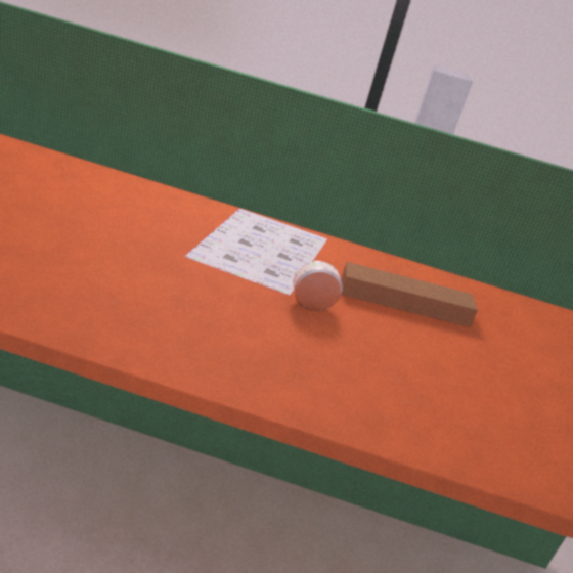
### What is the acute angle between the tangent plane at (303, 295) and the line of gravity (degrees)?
1°.

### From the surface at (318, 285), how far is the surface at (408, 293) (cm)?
19.6 cm.

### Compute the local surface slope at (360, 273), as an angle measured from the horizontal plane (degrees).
0°.

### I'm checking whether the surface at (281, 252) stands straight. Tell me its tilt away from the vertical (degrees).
90°.

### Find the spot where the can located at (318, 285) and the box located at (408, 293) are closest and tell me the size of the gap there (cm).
5.1 cm.

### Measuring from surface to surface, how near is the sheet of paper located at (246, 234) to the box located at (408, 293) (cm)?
6.9 cm.

